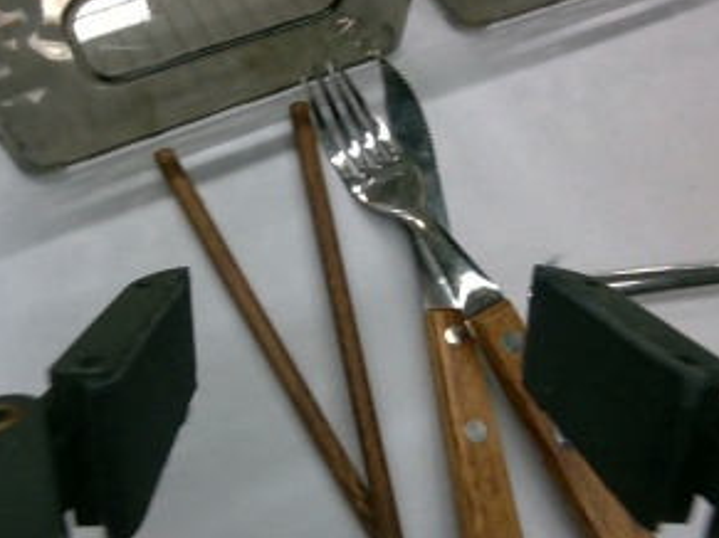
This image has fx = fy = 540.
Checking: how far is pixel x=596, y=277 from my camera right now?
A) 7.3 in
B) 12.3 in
A
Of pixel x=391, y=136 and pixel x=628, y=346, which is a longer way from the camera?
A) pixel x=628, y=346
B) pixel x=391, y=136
B
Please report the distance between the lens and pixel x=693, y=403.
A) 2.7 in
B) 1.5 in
A
